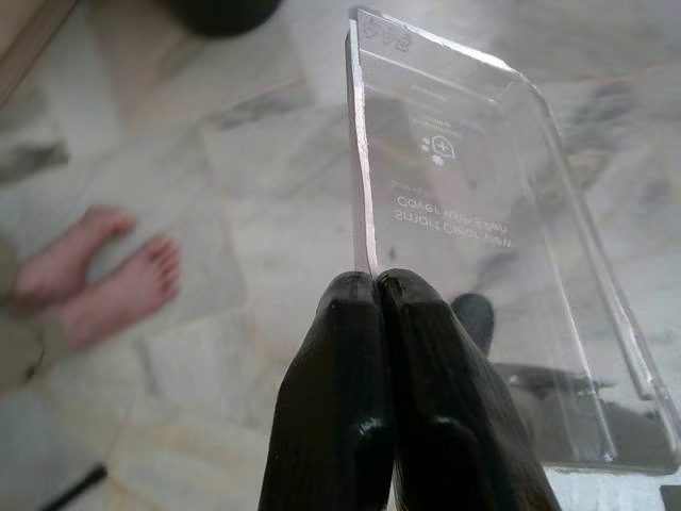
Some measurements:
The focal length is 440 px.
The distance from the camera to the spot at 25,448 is 769 mm.
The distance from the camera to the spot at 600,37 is 800 mm.
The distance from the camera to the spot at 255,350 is 656 mm.
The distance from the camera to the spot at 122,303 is 653 mm.
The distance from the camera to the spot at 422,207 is 142 mm.
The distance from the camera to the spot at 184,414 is 669 mm.
